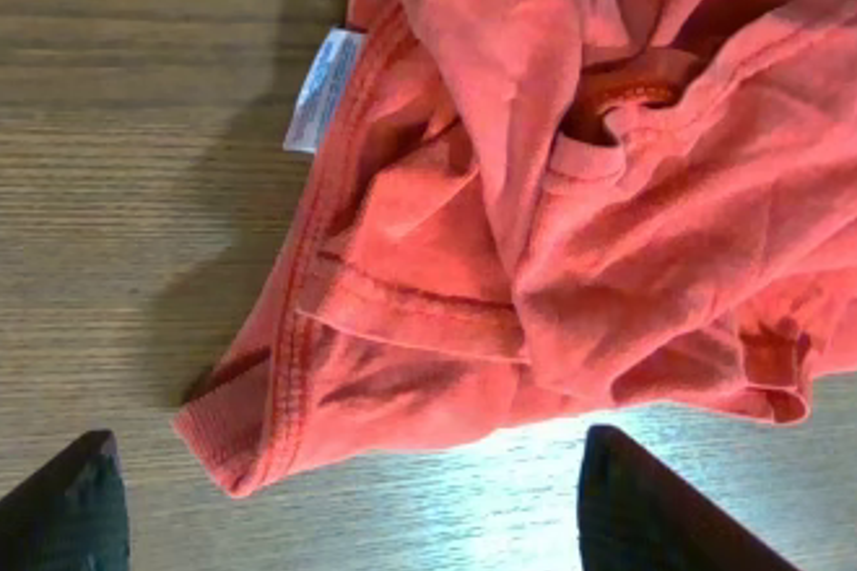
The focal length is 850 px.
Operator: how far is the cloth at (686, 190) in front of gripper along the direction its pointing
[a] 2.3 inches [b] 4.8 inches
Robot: b
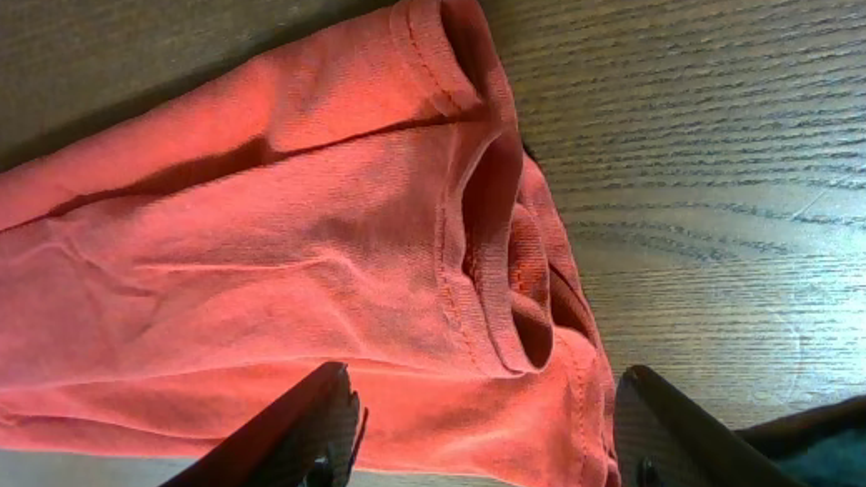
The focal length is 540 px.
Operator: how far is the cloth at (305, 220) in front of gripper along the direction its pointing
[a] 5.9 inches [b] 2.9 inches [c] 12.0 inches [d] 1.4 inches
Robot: b
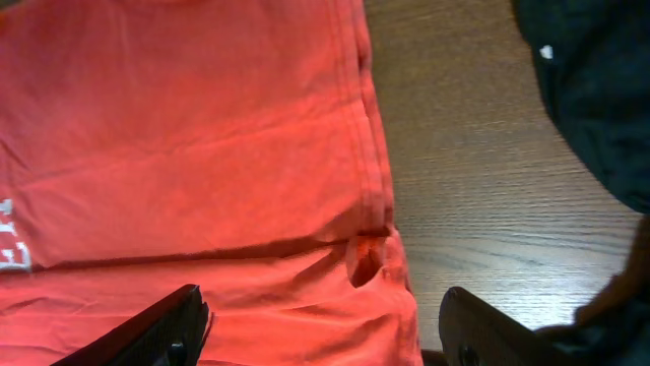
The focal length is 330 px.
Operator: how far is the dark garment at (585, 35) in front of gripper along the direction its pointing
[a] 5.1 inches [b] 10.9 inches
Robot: a
